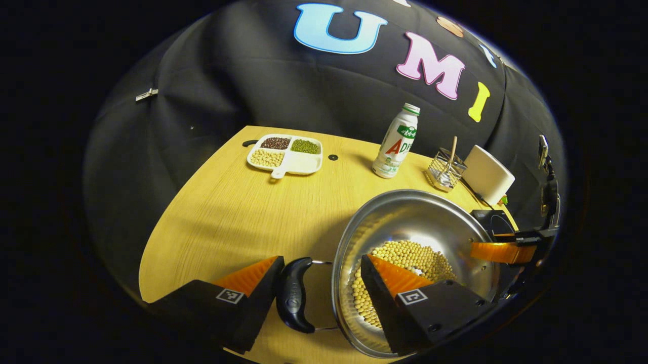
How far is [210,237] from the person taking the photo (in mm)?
170

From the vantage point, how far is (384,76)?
1.438 ft

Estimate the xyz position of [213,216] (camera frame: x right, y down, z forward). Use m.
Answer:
(-0.165, 0.053, 0.197)

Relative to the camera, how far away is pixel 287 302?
8.2 cm

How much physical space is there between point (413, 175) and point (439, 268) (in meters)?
0.316

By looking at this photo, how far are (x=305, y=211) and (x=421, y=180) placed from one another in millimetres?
354

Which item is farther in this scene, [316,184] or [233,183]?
[316,184]

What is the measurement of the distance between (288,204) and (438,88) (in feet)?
2.528

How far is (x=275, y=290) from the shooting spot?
0.093 meters

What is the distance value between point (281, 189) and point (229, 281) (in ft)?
0.690

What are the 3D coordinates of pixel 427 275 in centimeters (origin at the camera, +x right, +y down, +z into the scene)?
(15.7, 15.6, 17.1)

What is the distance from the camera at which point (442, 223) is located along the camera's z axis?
0.222 metres

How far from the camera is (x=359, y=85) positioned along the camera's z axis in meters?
0.467

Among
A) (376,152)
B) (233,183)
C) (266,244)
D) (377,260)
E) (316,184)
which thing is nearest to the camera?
(377,260)

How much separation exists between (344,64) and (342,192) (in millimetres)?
496

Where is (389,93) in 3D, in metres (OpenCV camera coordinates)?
(0.250, -0.400, 0.488)

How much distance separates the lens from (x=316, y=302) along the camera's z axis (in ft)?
0.458

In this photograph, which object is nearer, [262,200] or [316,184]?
[262,200]

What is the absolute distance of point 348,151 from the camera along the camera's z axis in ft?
1.488

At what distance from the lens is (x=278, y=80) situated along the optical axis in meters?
0.407

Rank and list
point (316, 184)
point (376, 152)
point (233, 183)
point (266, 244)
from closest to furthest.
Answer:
point (266, 244) < point (233, 183) < point (316, 184) < point (376, 152)
